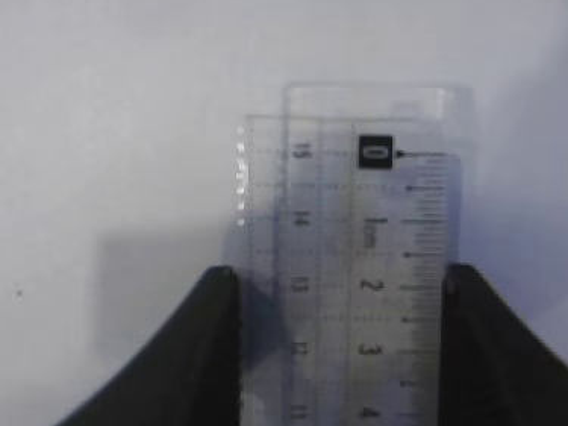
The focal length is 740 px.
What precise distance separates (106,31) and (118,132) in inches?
0.64

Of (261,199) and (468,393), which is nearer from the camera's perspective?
(468,393)

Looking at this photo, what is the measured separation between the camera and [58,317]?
0.13 metres

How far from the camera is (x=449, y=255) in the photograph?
0.403ft

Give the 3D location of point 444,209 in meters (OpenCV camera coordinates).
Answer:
(0.026, 0.000, 0.121)

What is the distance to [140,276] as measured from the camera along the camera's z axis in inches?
5.05

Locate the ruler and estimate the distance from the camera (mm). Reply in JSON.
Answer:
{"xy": [356, 299], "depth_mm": 125}

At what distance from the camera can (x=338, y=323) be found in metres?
0.13

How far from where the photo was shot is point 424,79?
0.380 feet

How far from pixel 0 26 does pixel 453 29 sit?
0.07m

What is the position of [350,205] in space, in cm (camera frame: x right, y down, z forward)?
(1.1, -0.1, 12.3)

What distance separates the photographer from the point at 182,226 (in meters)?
0.13

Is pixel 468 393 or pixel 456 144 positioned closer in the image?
pixel 468 393

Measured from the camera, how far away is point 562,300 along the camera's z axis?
122 millimetres

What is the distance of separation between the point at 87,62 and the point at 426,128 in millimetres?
55

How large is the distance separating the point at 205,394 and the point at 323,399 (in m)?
0.04

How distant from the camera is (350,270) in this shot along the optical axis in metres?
0.12
